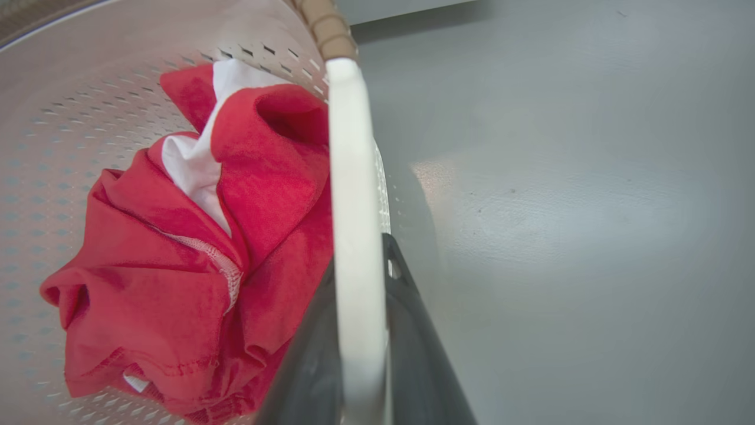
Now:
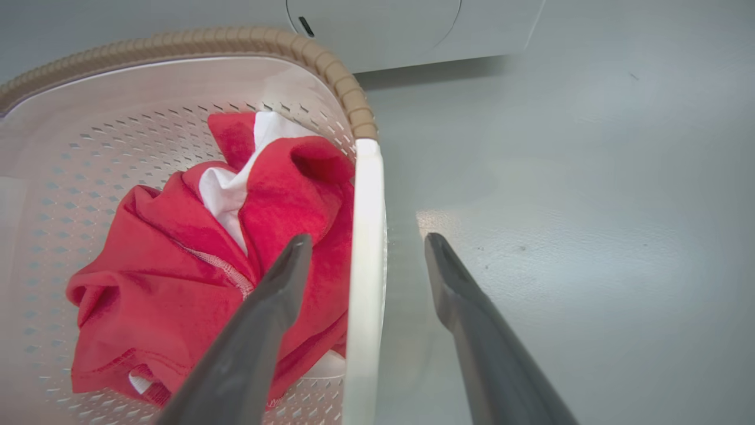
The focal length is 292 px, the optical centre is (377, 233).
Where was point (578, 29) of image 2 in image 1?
out of view
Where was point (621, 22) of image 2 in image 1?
out of view
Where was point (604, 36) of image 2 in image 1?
out of view
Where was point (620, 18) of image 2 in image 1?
out of view
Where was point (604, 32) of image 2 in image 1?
out of view
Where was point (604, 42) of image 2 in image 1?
out of view
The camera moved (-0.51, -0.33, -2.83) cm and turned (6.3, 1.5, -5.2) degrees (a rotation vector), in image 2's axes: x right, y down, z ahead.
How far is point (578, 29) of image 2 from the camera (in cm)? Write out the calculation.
Same point in image 1: out of view, so can't triangulate
Estimated depth ≈ 27.2 cm
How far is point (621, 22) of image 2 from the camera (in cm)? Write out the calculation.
Same point in image 1: out of view, so can't triangulate
Estimated depth ≈ 26.4 cm
